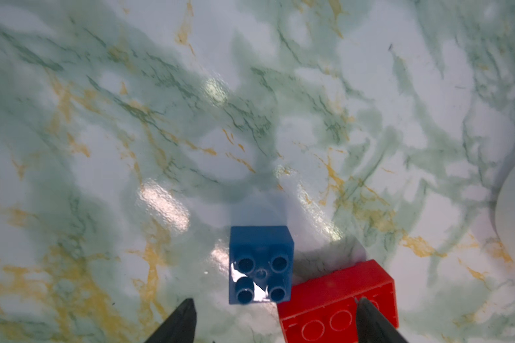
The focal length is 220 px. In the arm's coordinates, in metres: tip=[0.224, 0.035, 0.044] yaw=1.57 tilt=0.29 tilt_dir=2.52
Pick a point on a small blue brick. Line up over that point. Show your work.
Small blue brick: pixel (261, 263)
Where the gripper would land: (265, 281)
Gap right in the picture ≈ -0.002 m
Gap up in the picture ≈ 0.010 m
Picture right, in the arm's axes = (cos(yaw), sin(yaw)) = (cos(1.57), sin(1.57)) = (0.001, 1.000)
Picture up, in the arm's axes = (-sin(yaw), cos(yaw)) = (-1.000, 0.001)
Move = gap right * picture right + gap up * picture up = -0.002 * (0.001, 1.000) + 0.010 * (-1.000, 0.001) = (-0.010, -0.002) m
Target = tip + move = (0.224, 0.035) + (-0.010, -0.002) = (0.214, 0.033) m
Length of the move = sqrt((-0.010)^2 + (-0.002)^2) = 0.010 m
Lined up before moving (within 0.02 m)? 0.010 < 0.02, so yes
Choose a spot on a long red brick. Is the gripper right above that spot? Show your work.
Long red brick: pixel (321, 297)
Where the gripper would land: (265, 281)
Gap right in the picture ≈ 0.030 m
Gap up in the picture ≈ -0.013 m
Picture right, in the arm's axes = (cos(yaw), sin(yaw)) = (cos(1.57), sin(1.57)) = (0.001, 1.000)
Picture up, in the arm's axes = (-sin(yaw), cos(yaw)) = (-1.000, 0.001)
Move = gap right * picture right + gap up * picture up = 0.030 * (0.001, 1.000) + (-0.013) * (-1.000, 0.001) = (0.013, 0.030) m
Target = tip + move = (0.224, 0.035) + (0.013, 0.030) = (0.237, 0.065) m
Length of the move = sqrt(0.013^2 + 0.030^2) = 0.033 m
Lined up (within 0.02 m)? 0.033 >= 0.02, so no
